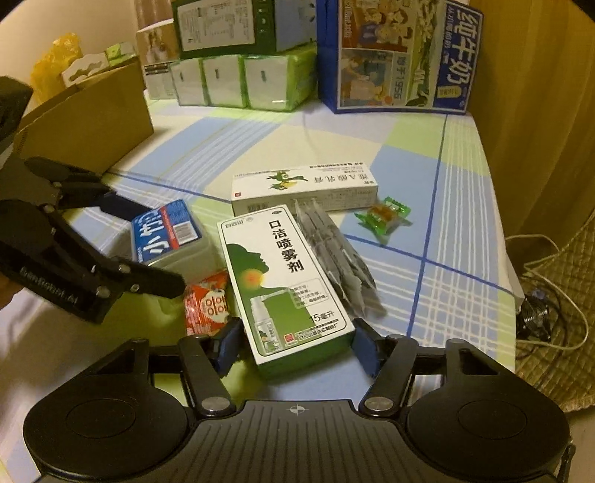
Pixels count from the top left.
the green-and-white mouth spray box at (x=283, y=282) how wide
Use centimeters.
Just about 5.5 cm.
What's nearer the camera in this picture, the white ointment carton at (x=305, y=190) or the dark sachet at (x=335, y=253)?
The dark sachet.
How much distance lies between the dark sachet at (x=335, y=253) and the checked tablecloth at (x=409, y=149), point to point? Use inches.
Approximately 9.3 in.
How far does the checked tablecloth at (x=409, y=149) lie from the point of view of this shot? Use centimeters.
Roughly 32.2 cm from the viewpoint.
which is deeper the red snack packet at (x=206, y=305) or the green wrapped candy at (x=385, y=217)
Probably the green wrapped candy.
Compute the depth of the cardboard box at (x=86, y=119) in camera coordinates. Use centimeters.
25.5 cm from the camera.
